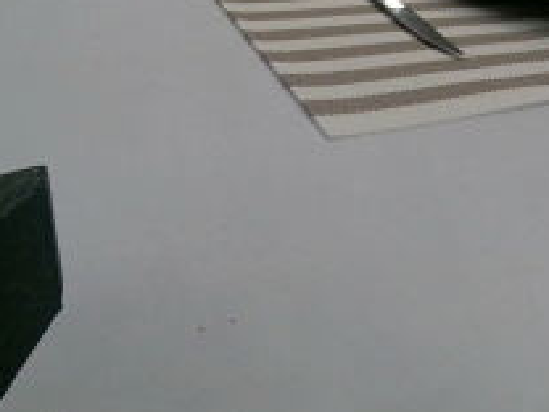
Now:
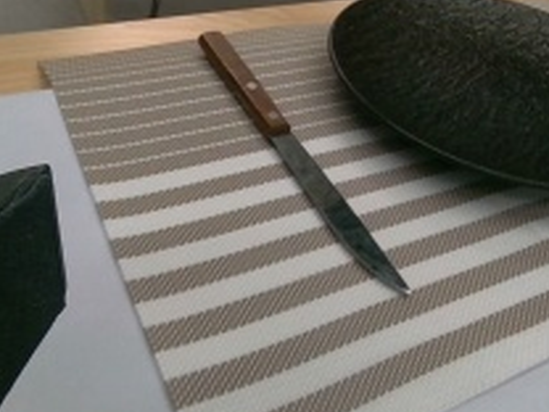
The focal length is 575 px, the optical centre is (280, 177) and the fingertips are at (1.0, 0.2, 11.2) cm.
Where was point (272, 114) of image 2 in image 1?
out of view
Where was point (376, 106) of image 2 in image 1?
out of view
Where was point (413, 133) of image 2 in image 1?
out of view
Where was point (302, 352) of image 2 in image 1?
[380, 75]
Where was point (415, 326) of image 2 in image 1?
[469, 73]
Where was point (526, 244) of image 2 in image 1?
out of view
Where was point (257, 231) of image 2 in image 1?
[339, 19]
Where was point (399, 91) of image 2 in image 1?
out of view
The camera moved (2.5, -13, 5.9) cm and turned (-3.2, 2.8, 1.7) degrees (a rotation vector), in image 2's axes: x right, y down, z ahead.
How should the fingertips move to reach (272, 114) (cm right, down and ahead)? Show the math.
In image 1: out of view, so can't triangulate
Depth by eye ≈ 30.2 cm
Right of the camera = (x - centre x) × depth / focal length = (272 - 280) × 30.2 / 575 = -0.4 cm
Down from the camera = (y - centre y) × depth / focal length = (114 - 177) × 30.2 / 575 = -3.3 cm
Offset = (right, down, depth) - fingertips = (-0.4, -3.3, 30.2) - (1.0, 0.2, 11.2) = (-1.4, -3.5, 19.0) cm
Between the fingers? no
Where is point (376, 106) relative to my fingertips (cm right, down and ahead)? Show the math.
In image 1: out of view, so can't triangulate
Depth by eye ≈ 30.0 cm
Right of the camera = (x - centre x) × depth / focal length = (376 - 280) × 30.0 / 575 = 5.0 cm
Down from the camera = (y - centre y) × depth / focal length = (106 - 177) × 30.0 / 575 = -3.7 cm
Offset = (right, down, depth) - fingertips = (5.0, -3.7, 30.0) - (1.0, 0.2, 11.2) = (4.0, -3.9, 18.8) cm
Between the fingers? no
